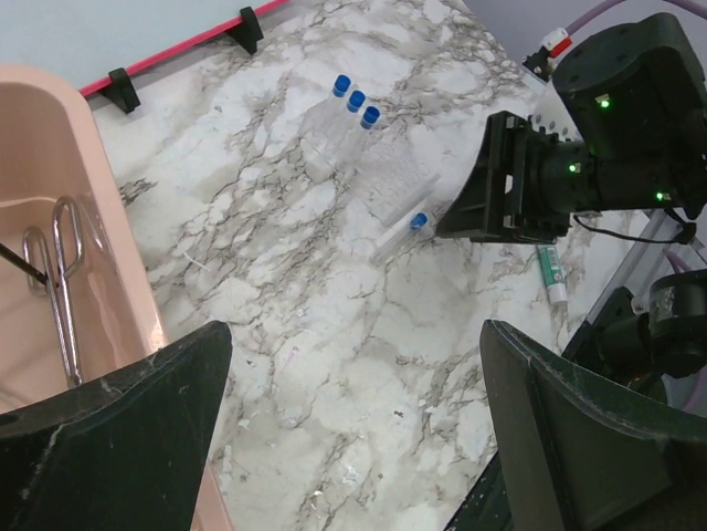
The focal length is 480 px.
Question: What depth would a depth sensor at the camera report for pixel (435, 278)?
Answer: 48.6 centimetres.

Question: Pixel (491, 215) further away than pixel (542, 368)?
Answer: Yep.

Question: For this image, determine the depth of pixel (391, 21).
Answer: 62.3 centimetres.

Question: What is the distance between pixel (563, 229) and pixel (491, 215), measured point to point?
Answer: 7.9 centimetres.

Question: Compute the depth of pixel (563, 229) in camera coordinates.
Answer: 41.4 centimetres.

